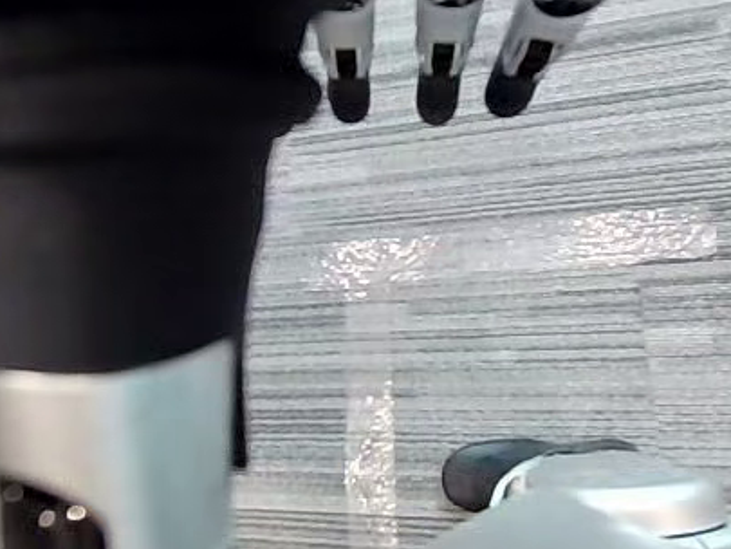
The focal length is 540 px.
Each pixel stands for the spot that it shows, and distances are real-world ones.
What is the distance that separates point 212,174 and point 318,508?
59.3cm

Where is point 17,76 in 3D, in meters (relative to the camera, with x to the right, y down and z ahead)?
(-0.049, -0.028, 0.073)

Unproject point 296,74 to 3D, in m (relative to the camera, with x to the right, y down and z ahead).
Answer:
(-0.009, -0.025, 0.066)

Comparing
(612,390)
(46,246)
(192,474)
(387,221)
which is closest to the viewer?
(46,246)

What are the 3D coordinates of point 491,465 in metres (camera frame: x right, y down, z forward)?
(0.124, 0.186, 0.546)

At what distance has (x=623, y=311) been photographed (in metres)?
0.56

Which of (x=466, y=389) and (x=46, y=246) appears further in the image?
(x=466, y=389)

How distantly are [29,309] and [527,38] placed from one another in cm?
15.0

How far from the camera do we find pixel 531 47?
167mm

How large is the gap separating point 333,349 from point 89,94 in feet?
1.89

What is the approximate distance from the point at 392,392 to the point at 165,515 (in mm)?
519

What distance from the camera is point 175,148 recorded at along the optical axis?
0.08m

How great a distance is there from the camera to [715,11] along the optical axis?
1.908 feet

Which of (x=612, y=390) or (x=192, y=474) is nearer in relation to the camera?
(x=192, y=474)

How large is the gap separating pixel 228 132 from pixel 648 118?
0.63 meters

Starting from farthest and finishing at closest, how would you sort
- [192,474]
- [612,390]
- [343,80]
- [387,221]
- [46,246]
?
[387,221], [612,390], [343,80], [192,474], [46,246]

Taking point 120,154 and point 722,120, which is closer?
point 120,154

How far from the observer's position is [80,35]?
0.237 ft

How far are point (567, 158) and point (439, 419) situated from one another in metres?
0.32

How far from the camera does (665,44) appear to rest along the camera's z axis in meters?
0.59

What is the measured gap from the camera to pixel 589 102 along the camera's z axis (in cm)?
60.4

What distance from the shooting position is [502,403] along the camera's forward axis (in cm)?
57.8

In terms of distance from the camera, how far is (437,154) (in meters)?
0.65
